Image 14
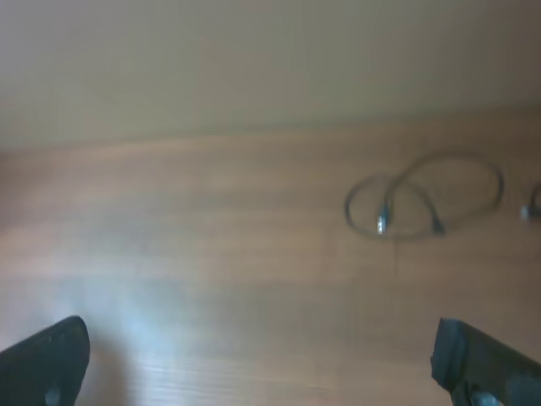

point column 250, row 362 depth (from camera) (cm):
50
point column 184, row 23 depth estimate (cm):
68
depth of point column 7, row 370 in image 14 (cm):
6
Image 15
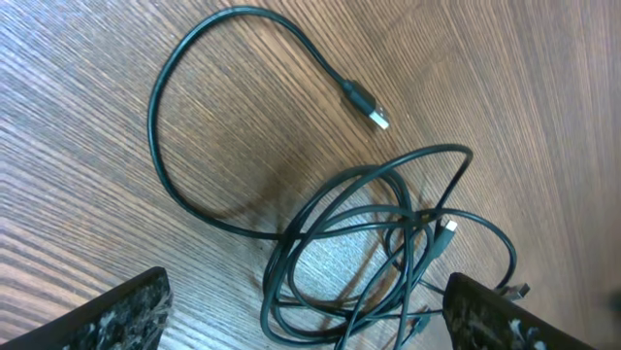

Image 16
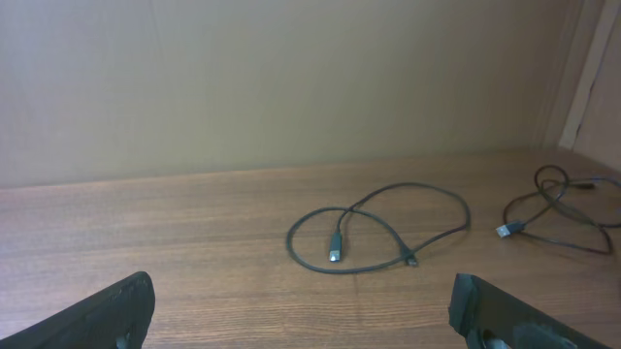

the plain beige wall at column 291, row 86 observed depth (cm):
58
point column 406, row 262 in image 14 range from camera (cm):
56
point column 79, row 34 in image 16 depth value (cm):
53
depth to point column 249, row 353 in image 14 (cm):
51
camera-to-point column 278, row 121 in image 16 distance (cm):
61
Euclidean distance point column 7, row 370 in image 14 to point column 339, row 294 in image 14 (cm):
51
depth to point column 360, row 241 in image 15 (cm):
21
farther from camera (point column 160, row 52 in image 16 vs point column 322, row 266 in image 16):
point column 160, row 52 in image 16
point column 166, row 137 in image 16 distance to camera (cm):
61
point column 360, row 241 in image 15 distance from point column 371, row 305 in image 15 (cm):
6
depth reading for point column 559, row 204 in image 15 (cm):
33
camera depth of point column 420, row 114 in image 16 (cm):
61
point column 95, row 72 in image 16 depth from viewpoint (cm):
56
